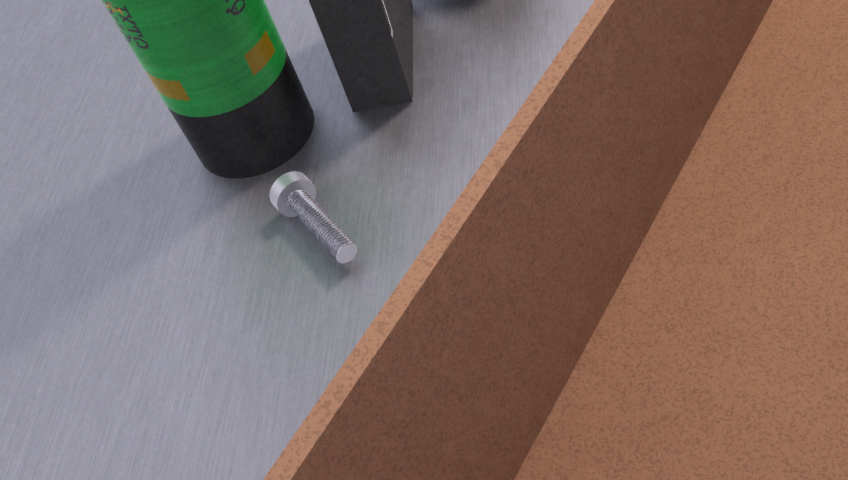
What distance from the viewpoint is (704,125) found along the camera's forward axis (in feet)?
1.158

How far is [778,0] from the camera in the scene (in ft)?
1.283

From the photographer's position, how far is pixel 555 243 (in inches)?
9.78

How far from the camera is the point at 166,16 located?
13.10 inches

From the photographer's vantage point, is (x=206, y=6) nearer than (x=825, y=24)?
Yes

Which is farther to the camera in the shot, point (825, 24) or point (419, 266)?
point (825, 24)

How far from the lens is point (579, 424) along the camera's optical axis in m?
0.285

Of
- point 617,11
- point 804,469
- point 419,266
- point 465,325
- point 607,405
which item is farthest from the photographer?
point 607,405

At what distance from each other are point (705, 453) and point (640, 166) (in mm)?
97

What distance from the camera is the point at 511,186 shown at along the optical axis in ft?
0.694

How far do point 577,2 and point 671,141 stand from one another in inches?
5.40

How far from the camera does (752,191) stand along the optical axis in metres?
0.328

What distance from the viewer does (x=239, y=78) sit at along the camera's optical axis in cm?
36.3

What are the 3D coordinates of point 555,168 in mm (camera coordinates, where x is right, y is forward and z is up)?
(35, 232, 19)

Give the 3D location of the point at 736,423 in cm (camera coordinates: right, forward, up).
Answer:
(9.9, 27.3, -5.8)

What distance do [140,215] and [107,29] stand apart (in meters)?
0.168

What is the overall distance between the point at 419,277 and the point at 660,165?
6.24 inches
